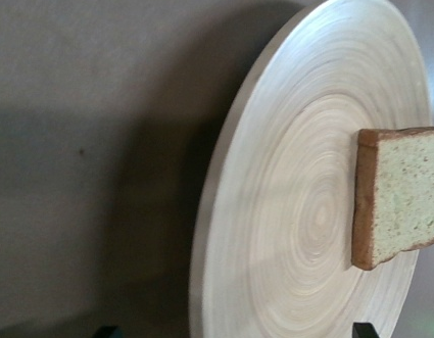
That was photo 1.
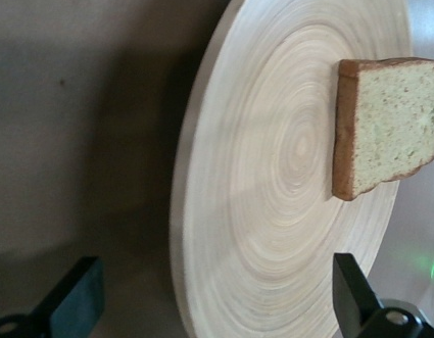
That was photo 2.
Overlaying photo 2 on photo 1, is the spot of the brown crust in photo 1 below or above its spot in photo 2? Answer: below
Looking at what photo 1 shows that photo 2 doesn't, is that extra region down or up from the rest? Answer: up
